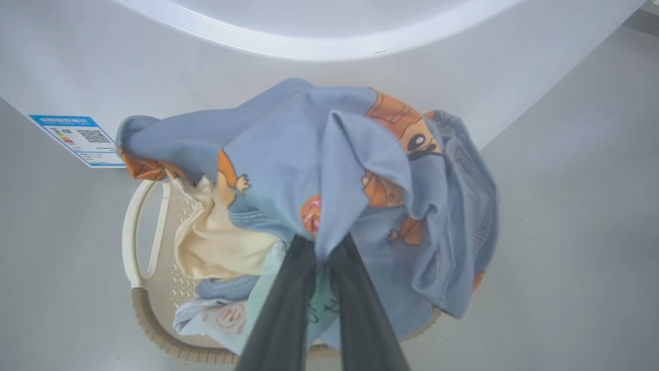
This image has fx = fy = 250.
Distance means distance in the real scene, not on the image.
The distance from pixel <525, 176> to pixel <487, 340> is 0.31 m.
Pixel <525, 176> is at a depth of 0.48 m.
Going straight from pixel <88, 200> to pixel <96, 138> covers 0.13 m.
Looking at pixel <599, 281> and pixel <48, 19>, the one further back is pixel <599, 281>.
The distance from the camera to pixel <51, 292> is 0.30 m.
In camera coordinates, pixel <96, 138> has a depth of 0.28 m.
